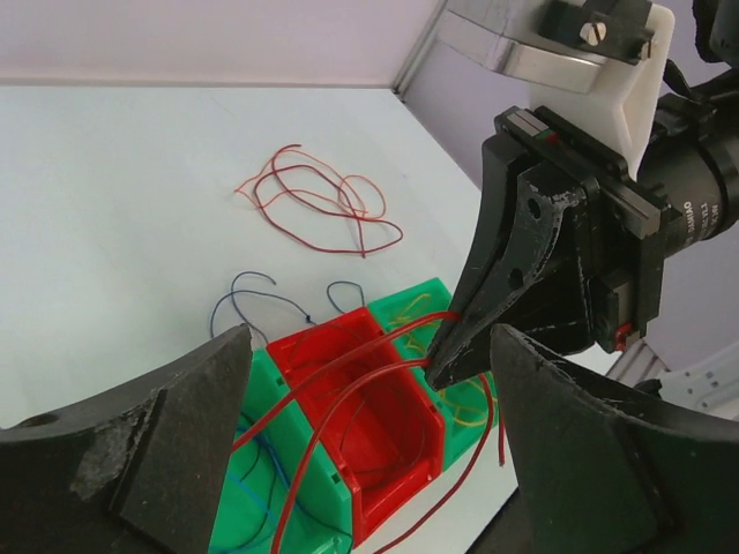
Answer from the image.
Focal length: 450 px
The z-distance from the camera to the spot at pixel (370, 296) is 23.0 inches.
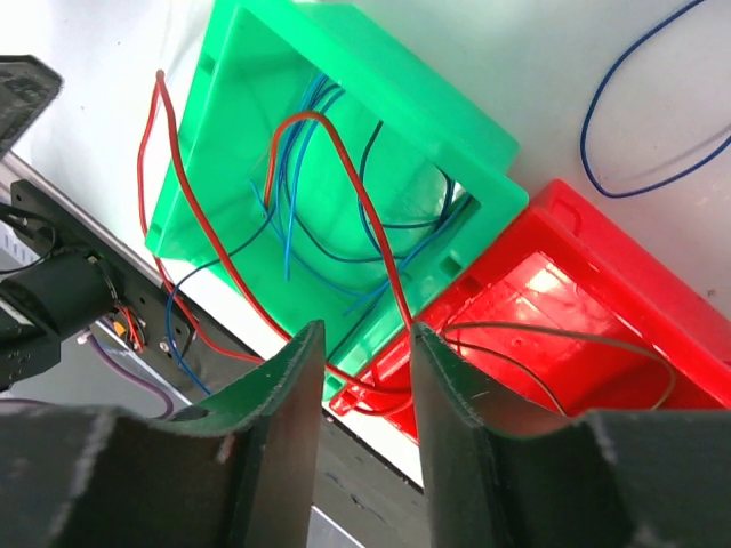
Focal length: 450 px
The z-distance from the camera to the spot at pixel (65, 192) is 14.3 inches.
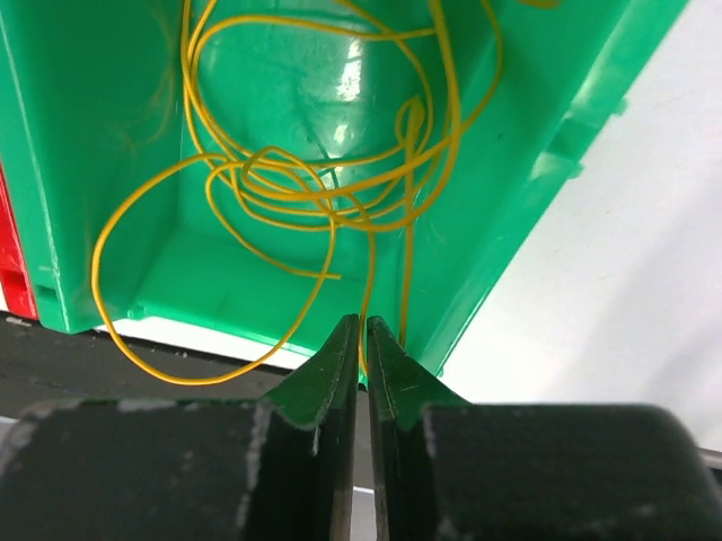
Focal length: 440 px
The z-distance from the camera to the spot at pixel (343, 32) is 6.2 inches.
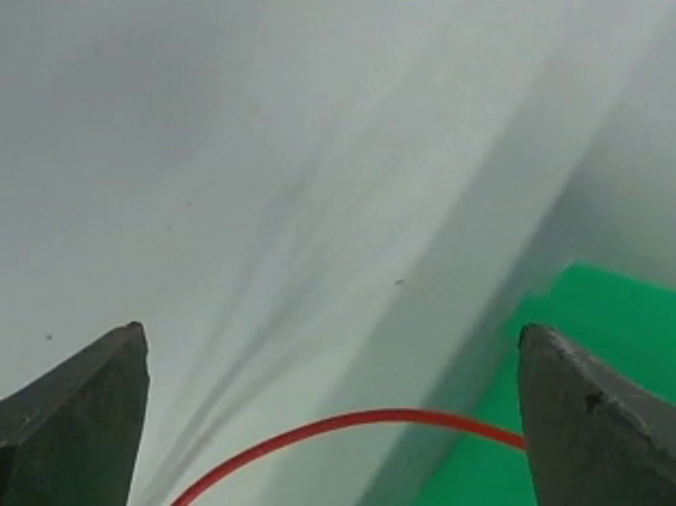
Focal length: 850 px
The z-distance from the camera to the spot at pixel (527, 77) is 9.9 inches.
